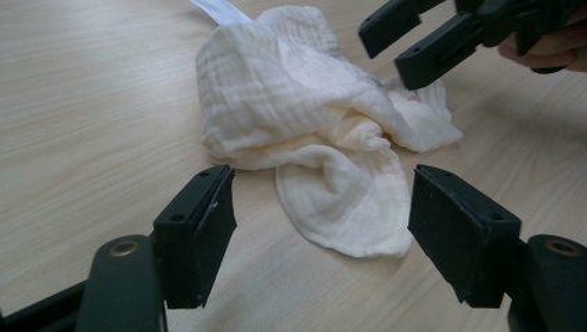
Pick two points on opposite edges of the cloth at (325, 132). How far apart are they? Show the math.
Real size ≈ 14.3 cm
Opposite edges: (196, 55), (405, 179)
Apparent size = √((405 − 196)² + (179 − 55)²) = 243 px
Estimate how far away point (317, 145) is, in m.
0.17
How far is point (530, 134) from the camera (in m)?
0.24
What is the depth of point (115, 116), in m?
0.18
